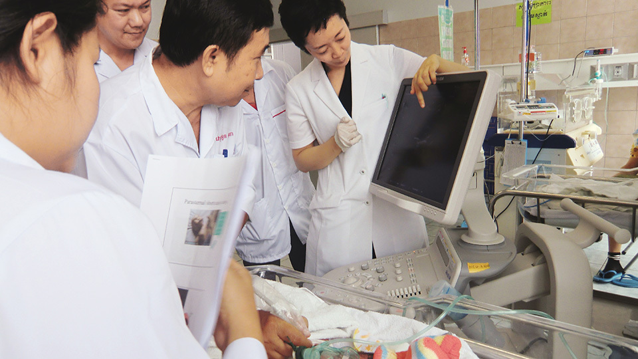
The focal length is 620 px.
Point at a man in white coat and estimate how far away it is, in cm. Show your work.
Position in the image: (274, 176)
Edge pixels: (268, 60), (278, 264)
Size in the image = sqrt((278 - 268)**2 + (264 - 60)**2) = 204 px
Real size ~ 79.0 cm
Distance = focal length * real size / size in the image = 620 * 79.0 / 204 = 240.1 cm
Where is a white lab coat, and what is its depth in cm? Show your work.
Position in the image: (353, 166)
Edge pixels: (351, 44), (351, 262)
Size in the image = 262 - 44 = 218 px
Real size ~ 77.0 cm
Distance = focal length * real size / size in the image = 620 * 77.0 / 218 = 219.0 cm
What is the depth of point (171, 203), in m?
1.25
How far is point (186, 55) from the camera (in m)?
1.66
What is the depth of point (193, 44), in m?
1.64
